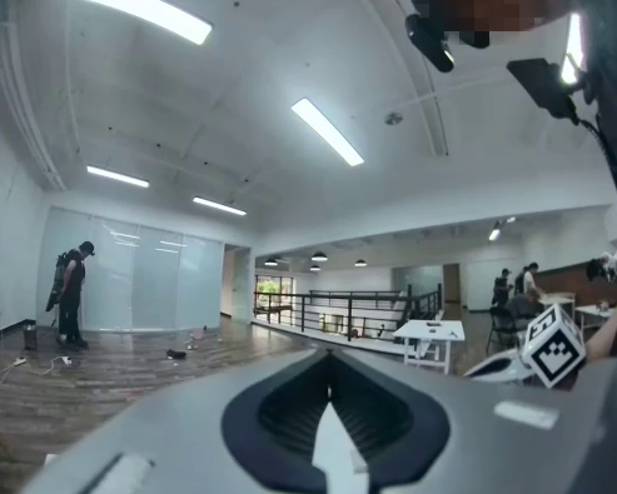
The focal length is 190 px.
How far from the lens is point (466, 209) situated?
2.246m

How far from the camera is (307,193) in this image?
4.501m

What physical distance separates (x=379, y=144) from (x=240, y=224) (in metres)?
3.996

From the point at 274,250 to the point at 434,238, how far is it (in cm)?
400.2

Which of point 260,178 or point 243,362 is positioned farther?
point 260,178

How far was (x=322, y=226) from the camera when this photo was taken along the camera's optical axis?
13.220ft

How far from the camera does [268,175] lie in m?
4.033

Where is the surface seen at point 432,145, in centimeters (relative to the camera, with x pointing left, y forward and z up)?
(-180.7, 234.7, 156.3)

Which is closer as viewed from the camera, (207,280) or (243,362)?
(243,362)

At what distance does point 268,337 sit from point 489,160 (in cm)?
512.0

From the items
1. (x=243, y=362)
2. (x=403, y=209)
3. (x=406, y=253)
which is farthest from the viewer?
(x=406, y=253)

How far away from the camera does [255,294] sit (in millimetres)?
5055

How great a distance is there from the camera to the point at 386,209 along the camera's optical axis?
3131 millimetres

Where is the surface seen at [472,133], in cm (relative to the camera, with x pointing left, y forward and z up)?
(-238.7, 204.5, 178.2)

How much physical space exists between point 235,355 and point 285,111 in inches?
144.07

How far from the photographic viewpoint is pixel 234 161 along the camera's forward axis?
11.756 feet

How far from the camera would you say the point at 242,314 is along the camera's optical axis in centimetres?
500.0

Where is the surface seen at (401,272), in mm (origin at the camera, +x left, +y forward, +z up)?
(-2200, 4167, -578)

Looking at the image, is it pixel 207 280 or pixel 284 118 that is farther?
pixel 207 280

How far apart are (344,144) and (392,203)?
154.6 centimetres

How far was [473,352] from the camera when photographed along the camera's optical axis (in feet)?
6.596

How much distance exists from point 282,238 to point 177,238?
8.167 feet

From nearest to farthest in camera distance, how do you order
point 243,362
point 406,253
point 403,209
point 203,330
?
point 243,362 < point 403,209 < point 203,330 < point 406,253
